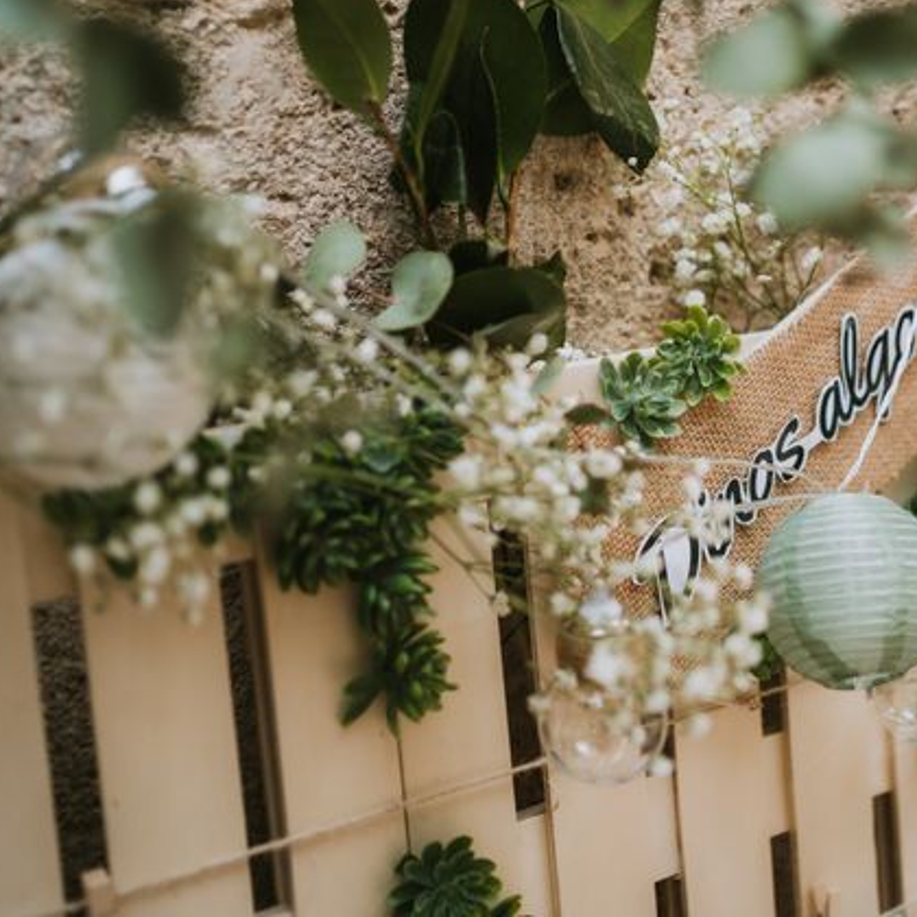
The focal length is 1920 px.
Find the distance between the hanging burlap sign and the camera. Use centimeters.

92.0 centimeters

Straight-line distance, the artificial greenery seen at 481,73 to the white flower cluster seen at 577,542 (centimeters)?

20.5 centimeters

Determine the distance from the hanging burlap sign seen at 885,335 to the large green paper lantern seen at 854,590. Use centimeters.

17.3 centimeters

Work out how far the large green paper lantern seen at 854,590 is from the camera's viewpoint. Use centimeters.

78.8 centimeters

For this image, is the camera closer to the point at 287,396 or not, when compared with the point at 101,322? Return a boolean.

false

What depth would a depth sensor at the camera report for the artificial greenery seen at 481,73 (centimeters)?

80.9 centimeters

